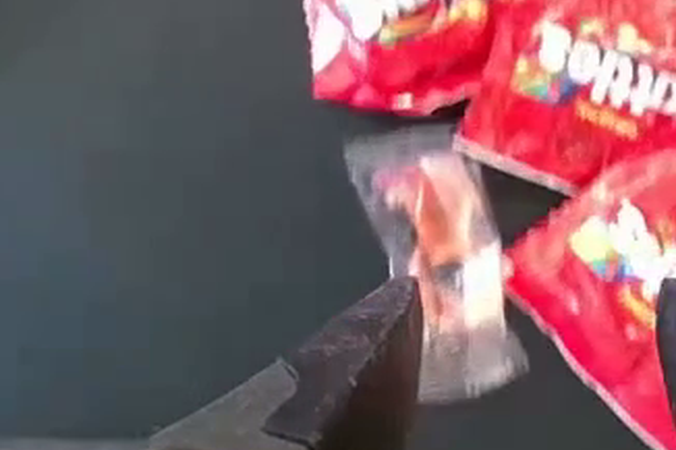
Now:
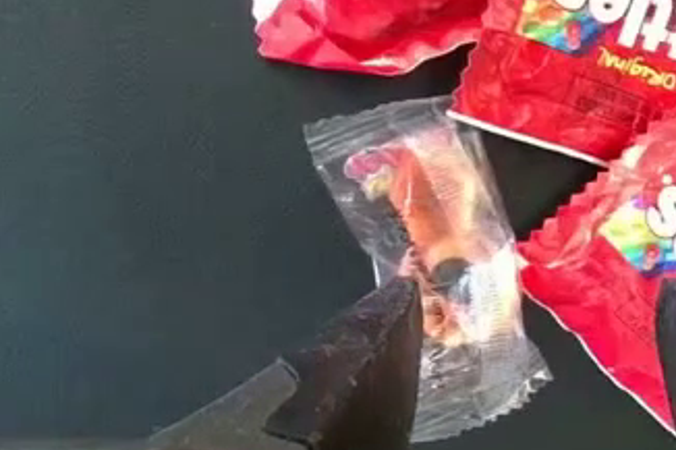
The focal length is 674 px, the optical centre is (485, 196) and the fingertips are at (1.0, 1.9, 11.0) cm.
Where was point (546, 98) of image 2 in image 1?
[533, 137]
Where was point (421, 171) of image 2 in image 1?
[432, 187]
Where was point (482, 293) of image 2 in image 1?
[471, 283]
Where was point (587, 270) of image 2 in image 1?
[561, 277]
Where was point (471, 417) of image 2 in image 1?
[457, 385]
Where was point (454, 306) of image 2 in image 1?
[451, 299]
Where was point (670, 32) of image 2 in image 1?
[632, 91]
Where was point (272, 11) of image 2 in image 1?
[327, 63]
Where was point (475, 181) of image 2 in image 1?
[473, 198]
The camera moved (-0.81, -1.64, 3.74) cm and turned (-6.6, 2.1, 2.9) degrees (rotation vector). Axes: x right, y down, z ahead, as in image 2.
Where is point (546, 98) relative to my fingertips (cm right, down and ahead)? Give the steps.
In image 1: (533, 137)
Lens distortion: small
Without the rotation = (533, 137) rotated by (6.6, -2.1, -2.9) degrees = (504, 56)
Disparity in x = 504 - 546 = -42 px
Pixels from centre = 504 - 485 = 19 px
Depth = (focal length × move right - pixels from centre × move ahead) / disparity = (674 × (-0.81) - 19 × 3.74) / (-42) = (-545.94 - 71.06) / (-42) = -617 / (-42) = 14.7 cm
Right of the camera = (x - centre x) × depth / focal length = (546 - 485) × 14.7 / 674 = 1.3 cm
Down from the camera = (y - centre y) × depth / focal length = (98 - 196) × 14.7 / 674 = -2.1 cm
Offset = (right, down, depth) - fingertips = (1.3, -2.1, 14.7) - (1.0, 1.9, 11.0) = (0.3, -4.0, 3.7) cm
If I closed now, would that point be between the fingertips? no
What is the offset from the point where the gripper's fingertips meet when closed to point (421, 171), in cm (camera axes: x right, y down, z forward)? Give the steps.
In image 1: (432, 187)
Lens distortion: small
Without the rotation = (432, 187) rotated by (6.6, -2.1, -2.9) degrees = (404, 112)
Disparity in y = 112 - 171 = -59 px
Pixels from centre = 112 - 196 = -84 px
Depth = (focal length × move down - pixels from centre × move ahead) / disparity = (674 × (-1.64) - (-84) × 3.74) / (-59) = (-1105.36 - (-314.16)) / (-59) = -791.2 / (-59) = 13.4 cm
Right of the camera = (x - centre x) × depth / focal length = (421 - 485) × 13.4 / 674 = -1.3 cm
Down from the camera = (y - centre y) × depth / focal length = (171 - 196) × 13.4 / 674 = -0.5 cm
Offset = (right, down, depth) - fingertips = (-1.3, -0.5, 13.4) - (1.0, 1.9, 11.0) = (-2.3, -2.4, 2.4) cm
If I closed now, would that point be between the fingertips? no
